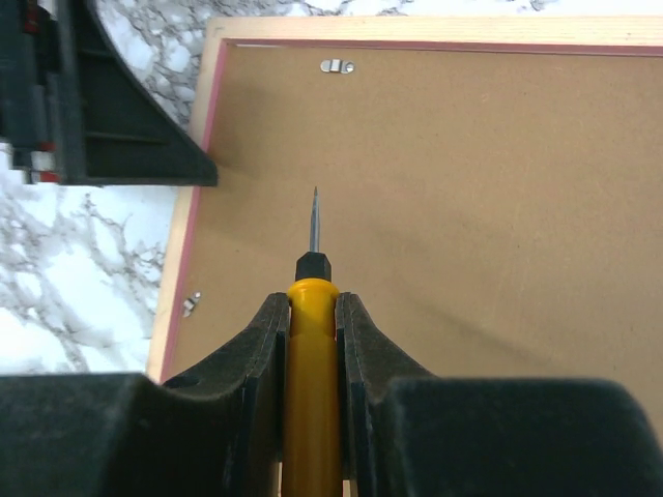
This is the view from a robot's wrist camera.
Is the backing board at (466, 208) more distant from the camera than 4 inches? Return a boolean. True
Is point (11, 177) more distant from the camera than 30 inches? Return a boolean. False
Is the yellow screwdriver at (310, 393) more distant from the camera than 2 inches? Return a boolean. True
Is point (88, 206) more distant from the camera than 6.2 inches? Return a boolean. True
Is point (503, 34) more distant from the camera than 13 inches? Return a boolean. False
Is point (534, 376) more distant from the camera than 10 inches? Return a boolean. False
